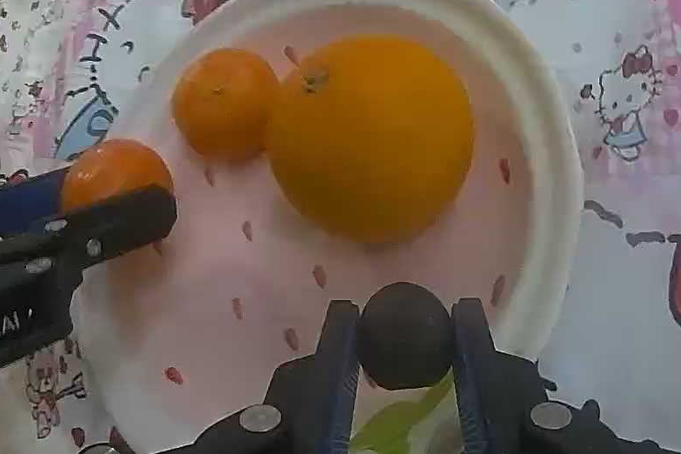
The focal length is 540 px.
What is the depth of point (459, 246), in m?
0.164
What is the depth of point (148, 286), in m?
0.200
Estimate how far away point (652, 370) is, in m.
0.122
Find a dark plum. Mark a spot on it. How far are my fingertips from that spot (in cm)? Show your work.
Where the fingertips would meet: at (409, 330), depth ≈ 12.9 cm
Dark plum: at (406, 334), depth ≈ 10.8 cm
Forward = object depth - fingertip depth = 10.8 - 12.9 = -2.1 cm
Right of the fingertips ≈ -0.1 cm
Down from the fingertips ≈ -0.5 cm
Straight-line distance = √(forward² + right² + down²) = √((-2.1)² + (-0.1)² + (-0.5)²) = 2.2 cm
